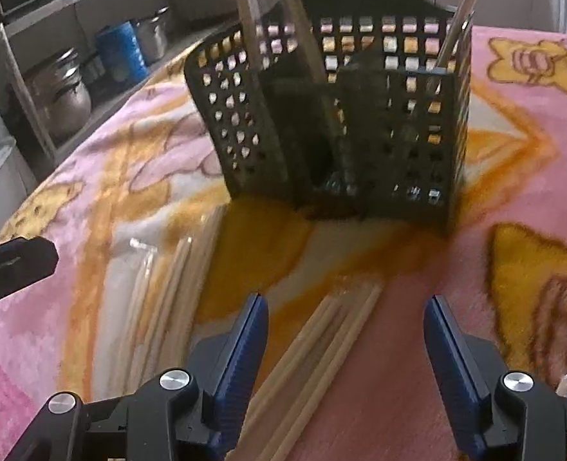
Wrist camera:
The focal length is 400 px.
> Which is at a greater distance from the camera, the point at (468, 281) or the point at (287, 195)?
The point at (287, 195).
> Find the distance between the point at (455, 246) and the camera.
22.1 centimetres.
> camera to the point at (465, 241) distance pls
22.1 centimetres.
> distance from camera to the point at (102, 376)?
21.8 centimetres.
